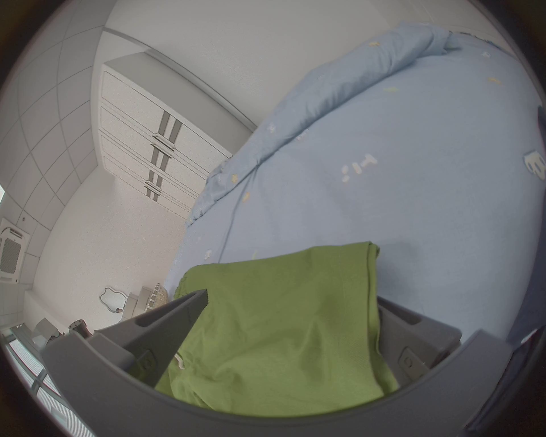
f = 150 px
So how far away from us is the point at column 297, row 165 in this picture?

Around 28.5cm

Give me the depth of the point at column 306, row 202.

Around 20.7cm

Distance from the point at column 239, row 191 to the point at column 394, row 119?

Around 45.5cm

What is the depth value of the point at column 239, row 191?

Around 49.5cm

